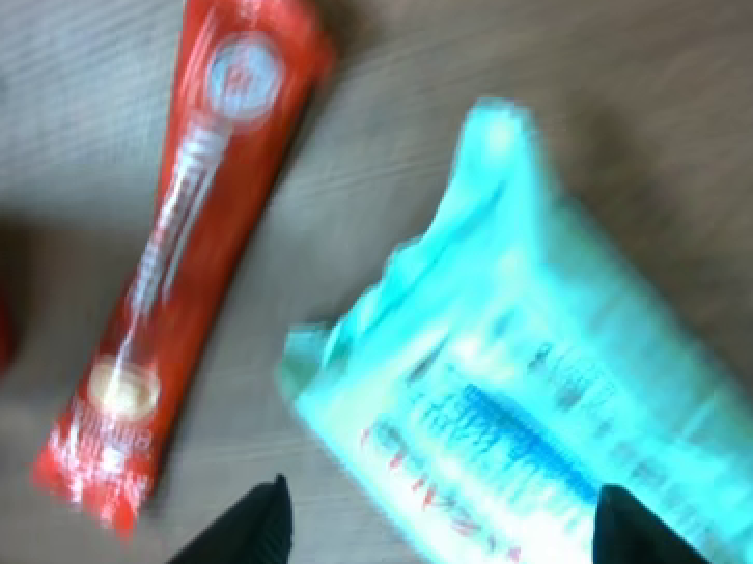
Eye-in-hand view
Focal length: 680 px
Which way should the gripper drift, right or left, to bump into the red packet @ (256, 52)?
Left.
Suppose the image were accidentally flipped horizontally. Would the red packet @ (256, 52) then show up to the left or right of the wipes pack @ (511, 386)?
Right.
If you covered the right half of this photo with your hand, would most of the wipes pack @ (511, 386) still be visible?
No.
